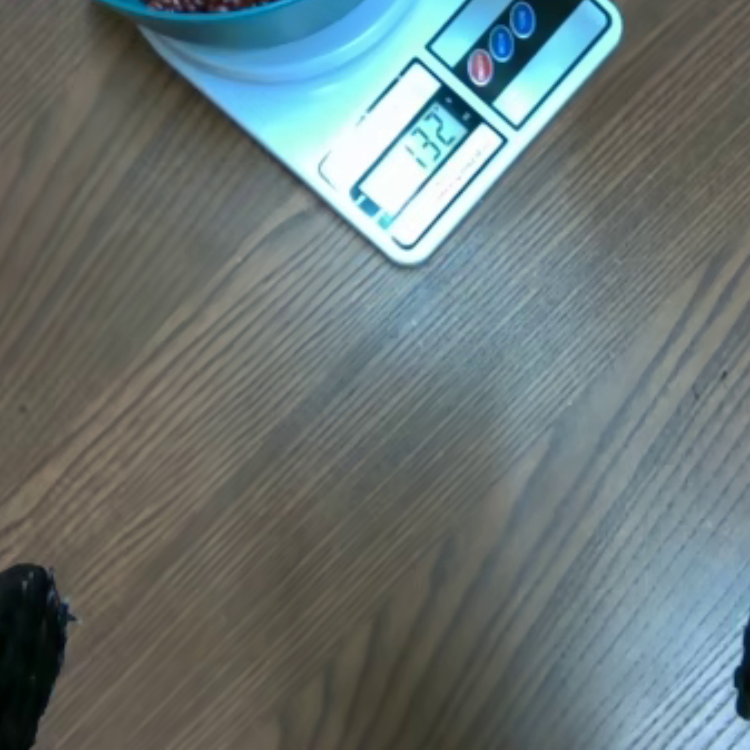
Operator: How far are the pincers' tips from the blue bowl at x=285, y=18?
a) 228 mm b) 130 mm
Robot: a) 228 mm
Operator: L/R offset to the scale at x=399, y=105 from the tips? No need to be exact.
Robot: 7 mm to the left
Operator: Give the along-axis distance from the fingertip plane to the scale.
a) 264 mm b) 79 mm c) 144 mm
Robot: a) 264 mm
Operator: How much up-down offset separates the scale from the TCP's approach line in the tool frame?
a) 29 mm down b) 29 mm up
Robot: b) 29 mm up
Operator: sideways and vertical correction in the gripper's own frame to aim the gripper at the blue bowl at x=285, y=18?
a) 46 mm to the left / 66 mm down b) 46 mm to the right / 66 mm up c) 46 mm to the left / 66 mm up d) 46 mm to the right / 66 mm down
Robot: c) 46 mm to the left / 66 mm up
